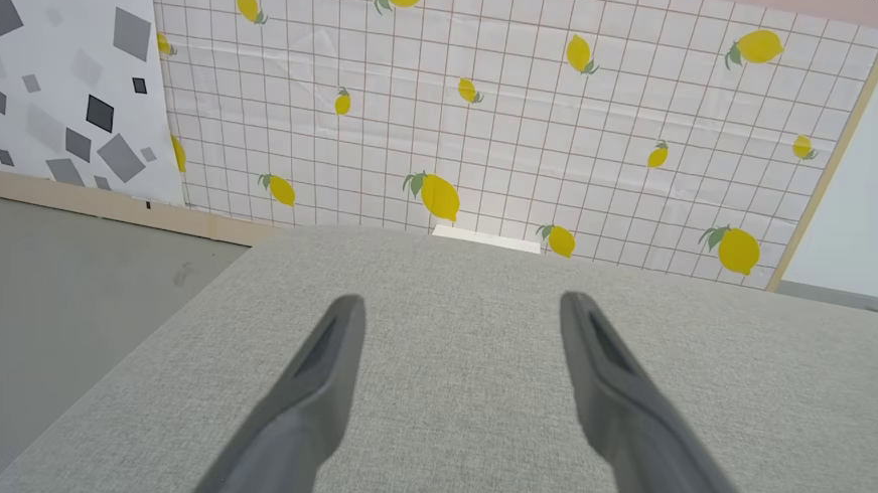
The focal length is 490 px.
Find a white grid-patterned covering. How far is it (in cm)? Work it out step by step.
Location: (540, 150)
Edges: (163, 65), (830, 152)
Size in the image = sqrt((830 - 163)^2 + (152 - 65)^2) = 673 px
True size ≈ 121.6 cm
Depth = focal length * true size / size in the image = 490 * 121.6 / 673 = 88.5 cm
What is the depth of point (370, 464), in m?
0.245
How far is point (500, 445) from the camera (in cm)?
25.9
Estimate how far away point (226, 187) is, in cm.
102.9
